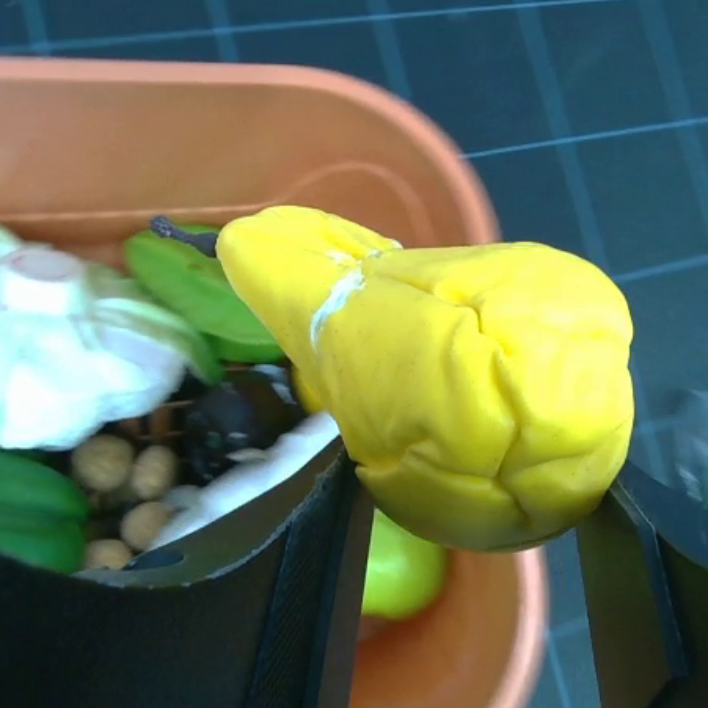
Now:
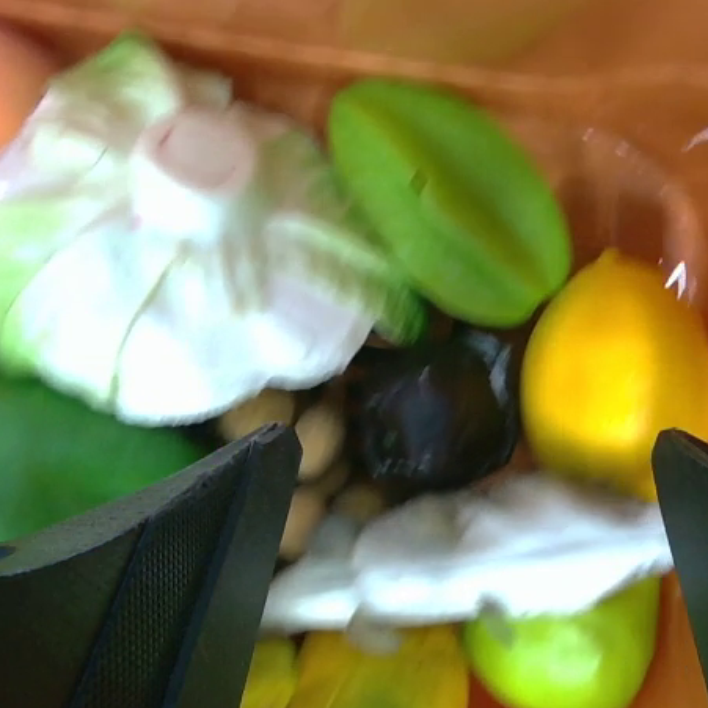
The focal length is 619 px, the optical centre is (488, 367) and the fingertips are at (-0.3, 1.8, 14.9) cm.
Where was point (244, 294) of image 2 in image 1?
[88, 340]
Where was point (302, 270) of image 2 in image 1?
[127, 326]
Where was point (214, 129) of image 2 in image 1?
[51, 255]
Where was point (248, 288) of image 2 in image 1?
[91, 337]
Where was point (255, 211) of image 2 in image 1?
[88, 294]
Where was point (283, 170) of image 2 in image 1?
[102, 278]
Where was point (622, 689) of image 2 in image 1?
[430, 579]
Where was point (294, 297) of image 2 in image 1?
[124, 342]
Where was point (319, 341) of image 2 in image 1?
[149, 367]
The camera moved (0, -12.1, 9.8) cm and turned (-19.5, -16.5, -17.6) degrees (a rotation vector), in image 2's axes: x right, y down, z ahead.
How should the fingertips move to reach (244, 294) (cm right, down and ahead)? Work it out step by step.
Same point in image 1: (88, 340)
Lens distortion: small
Corrected for the turn = (88, 340) rotated by (19.5, 16.5, 17.6) degrees = (335, 43)
Shift in y = 43 - 294 = -251 px
Pixels from centre = 43 - 367 = -324 px
Depth = (focal length × move down - pixels from centre × move ahead) / shift = (619 × (-12.1) - (-324) × 9.8) / (-251) = (-7489.9 - (-3175.2)) / (-251) = -4314.7 / (-251) = 17.2 cm
Right of the camera = (x - centre x) × depth / focal length = (244 - 488) × 17.2 / 619 = -6.8 cm
Down from the camera = (y - centre y) × depth / focal length = (294 - 367) × 17.2 / 619 = -2.0 cm
From the fingertips = (right, down, depth) - fingertips = (-6.8, -2.0, 17.2) - (-0.3, 1.8, 14.9) = (-6.5, -3.8, 2.3) cm
Would closing now pinch that exact spot? no
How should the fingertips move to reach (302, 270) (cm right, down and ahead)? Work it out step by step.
Same point in image 1: (127, 326)
Lens distortion: small
Corrected for the turn = (127, 326) rotated by (19.5, 16.5, 17.6) degrees = (371, 36)
Shift in y = 36 - 270 = -234 px
Pixels from centre = 36 - 367 = -331 px
Depth = (focal length × move down - pixels from centre × move ahead) / shift = (619 × (-12.1) - (-331) × 9.8) / (-234) = (-7489.9 - (-3243.8)) / (-234) = -4246.1 / (-234) = 18.1 cm
Right of the camera = (x - centre x) × depth / focal length = (302 - 488) × 18.1 / 619 = -5.4 cm
Down from the camera = (y - centre y) × depth / focal length = (270 - 367) × 18.1 / 619 = -2.8 cm
From the fingertips = (right, down, depth) - fingertips = (-5.4, -2.8, 18.1) - (-0.3, 1.8, 14.9) = (-5.1, -4.6, 3.2) cm
Would closing now pinch that exact spot? no
